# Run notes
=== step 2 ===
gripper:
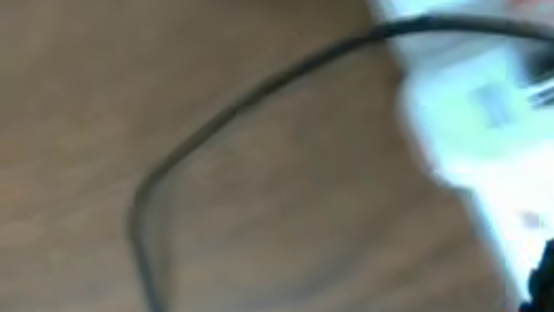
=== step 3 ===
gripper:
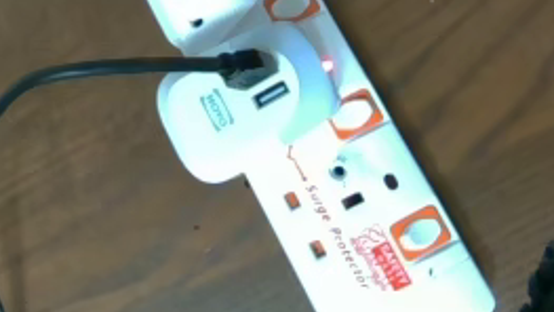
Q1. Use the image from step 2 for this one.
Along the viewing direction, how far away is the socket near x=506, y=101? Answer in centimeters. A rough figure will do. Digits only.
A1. 26

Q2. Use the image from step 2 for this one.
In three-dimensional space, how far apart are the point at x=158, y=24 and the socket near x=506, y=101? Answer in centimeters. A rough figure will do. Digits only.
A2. 16

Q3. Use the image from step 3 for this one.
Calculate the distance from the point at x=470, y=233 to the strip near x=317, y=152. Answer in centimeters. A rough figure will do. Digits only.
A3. 8

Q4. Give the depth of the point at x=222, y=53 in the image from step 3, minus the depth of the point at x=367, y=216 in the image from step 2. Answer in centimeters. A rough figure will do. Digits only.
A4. -5

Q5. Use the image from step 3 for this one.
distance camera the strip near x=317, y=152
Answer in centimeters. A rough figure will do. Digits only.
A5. 29

